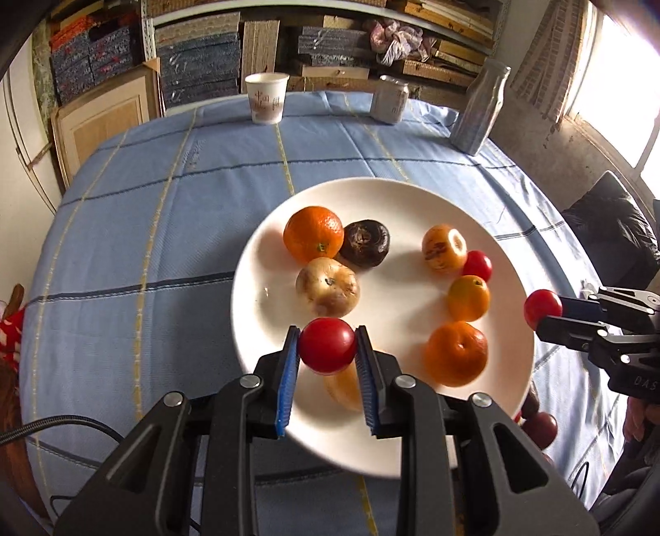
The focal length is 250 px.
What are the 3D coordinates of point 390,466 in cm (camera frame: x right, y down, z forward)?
(3.8, 11.4, 11.3)

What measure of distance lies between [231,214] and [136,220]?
0.123m

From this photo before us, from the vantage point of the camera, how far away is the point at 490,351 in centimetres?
18.3

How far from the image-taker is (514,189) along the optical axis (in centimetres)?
36.7

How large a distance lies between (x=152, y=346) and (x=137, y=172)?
277mm

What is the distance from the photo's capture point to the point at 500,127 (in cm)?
117.5

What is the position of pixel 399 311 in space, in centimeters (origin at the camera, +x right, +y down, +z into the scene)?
(5.9, 3.2, 19.9)

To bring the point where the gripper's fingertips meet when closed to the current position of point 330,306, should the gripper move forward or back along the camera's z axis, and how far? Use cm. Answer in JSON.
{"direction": "forward", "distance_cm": 3.6}

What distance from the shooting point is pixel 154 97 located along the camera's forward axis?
2.350ft

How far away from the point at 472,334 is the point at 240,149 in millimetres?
358

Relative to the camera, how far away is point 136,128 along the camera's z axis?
356mm

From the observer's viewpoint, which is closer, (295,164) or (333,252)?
(333,252)

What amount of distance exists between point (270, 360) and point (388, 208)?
0.667 feet

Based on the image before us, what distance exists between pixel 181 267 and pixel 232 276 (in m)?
0.052

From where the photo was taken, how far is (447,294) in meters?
0.195

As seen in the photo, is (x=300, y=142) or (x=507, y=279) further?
(x=300, y=142)

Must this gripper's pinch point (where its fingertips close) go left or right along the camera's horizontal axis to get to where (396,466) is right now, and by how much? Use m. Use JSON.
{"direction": "right", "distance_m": 0.042}

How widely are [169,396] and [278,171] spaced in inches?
11.24

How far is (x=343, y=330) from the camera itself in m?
0.114

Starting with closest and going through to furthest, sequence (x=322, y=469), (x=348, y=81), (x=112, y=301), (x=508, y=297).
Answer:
1. (x=322, y=469)
2. (x=112, y=301)
3. (x=508, y=297)
4. (x=348, y=81)

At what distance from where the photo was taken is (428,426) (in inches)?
2.22

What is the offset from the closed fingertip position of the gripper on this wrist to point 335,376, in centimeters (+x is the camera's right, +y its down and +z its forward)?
(0.5, 2.7, 1.1)

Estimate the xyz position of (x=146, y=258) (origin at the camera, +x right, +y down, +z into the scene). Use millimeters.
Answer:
(-179, -13, 206)

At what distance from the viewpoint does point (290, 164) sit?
0.309m

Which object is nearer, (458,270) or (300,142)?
(458,270)

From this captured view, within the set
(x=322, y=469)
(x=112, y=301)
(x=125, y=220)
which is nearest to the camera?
(x=322, y=469)

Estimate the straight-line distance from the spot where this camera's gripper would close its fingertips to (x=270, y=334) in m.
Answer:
0.055
